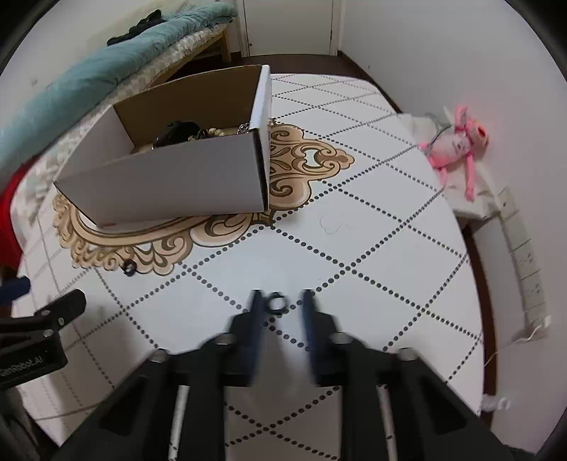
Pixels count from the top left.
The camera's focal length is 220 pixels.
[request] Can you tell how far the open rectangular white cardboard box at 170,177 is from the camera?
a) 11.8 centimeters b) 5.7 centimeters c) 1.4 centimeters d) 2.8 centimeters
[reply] a)
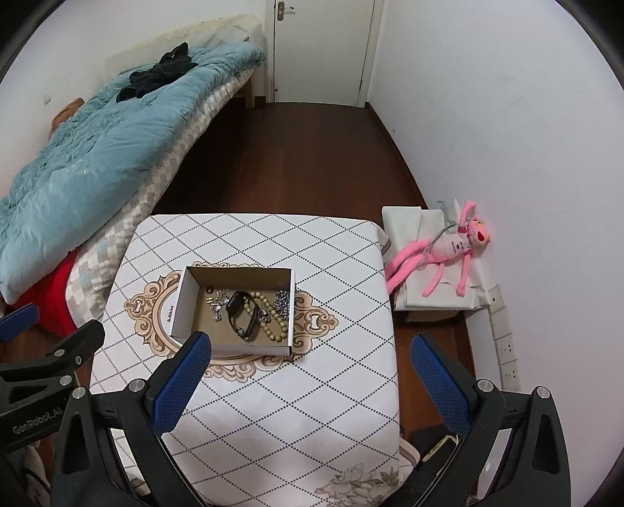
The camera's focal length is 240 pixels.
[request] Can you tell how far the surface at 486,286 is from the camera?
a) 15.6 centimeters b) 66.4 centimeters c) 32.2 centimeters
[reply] b)
